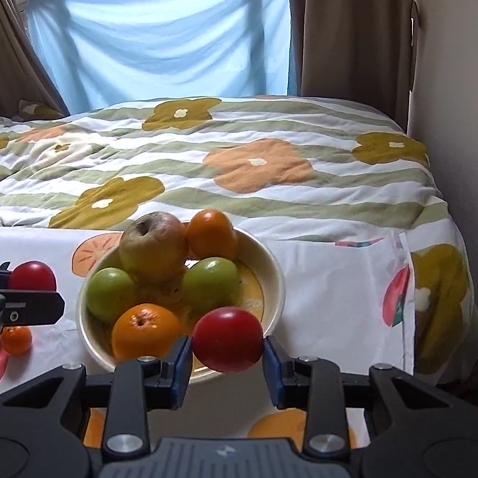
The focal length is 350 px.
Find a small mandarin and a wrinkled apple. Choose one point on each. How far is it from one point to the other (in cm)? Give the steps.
Small mandarin: pixel (17, 340), depth ≈ 30.0 cm
Wrinkled apple: pixel (153, 249), depth ≈ 32.0 cm
Offset across the image ≈ 17.2 cm
Depth offset = 32.0 − 30.0 = 2.0 cm
Total distance = √(offset across the image² + depth offset²) = √(17.2² + 2.0²) = 17.3 cm
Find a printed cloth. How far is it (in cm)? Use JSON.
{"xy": [335, 279], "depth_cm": 34.9}
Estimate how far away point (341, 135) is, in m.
0.96
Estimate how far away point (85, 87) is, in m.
1.52
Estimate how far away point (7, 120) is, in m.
1.37
